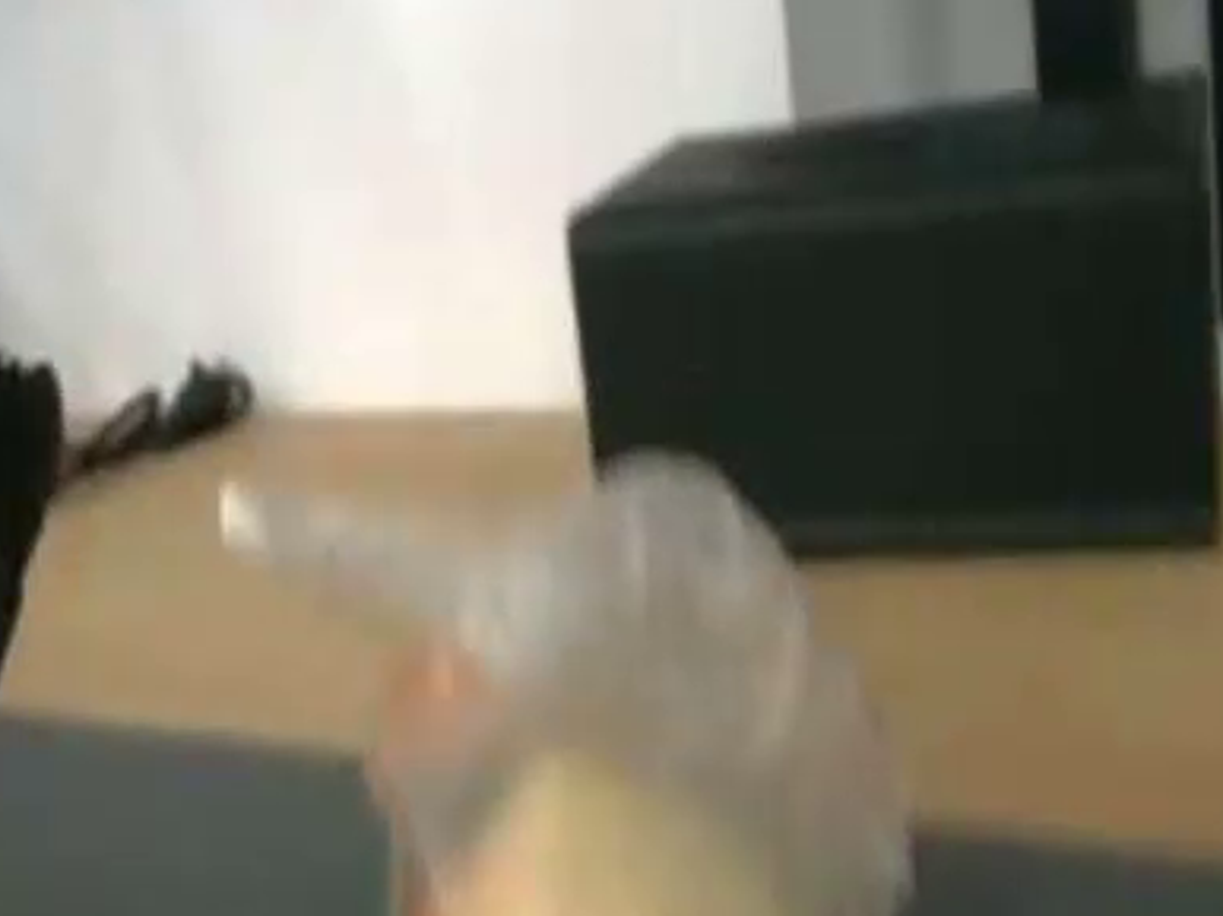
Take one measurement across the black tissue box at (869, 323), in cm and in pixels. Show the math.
Actual size ≈ 19.6 cm
Endpoints: (580, 335), (1214, 309)
Apparent size = √((1214 − 580)² + (335 − 309)²) = 635 px
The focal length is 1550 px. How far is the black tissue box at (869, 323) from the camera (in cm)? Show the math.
Distance = focal length × actual size / apparent size = 1550 × 19.6 / 635 = 47.8 cm
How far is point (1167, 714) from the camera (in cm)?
39.0
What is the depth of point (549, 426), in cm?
70.1
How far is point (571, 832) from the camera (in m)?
0.27
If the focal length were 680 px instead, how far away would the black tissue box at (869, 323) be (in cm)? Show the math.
Distance = focal length × actual size / apparent size = 680 × 19.6 / 635 = 21.0 cm
